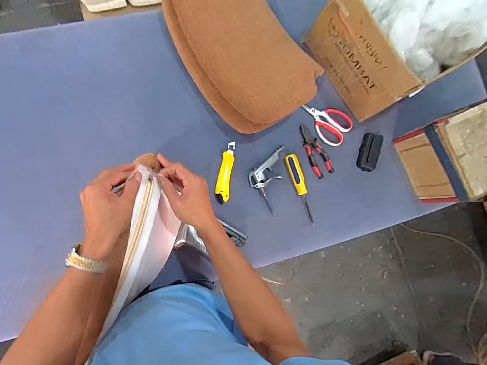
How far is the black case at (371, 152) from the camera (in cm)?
66.6
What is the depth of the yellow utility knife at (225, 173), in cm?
62.8
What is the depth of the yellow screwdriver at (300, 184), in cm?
63.5
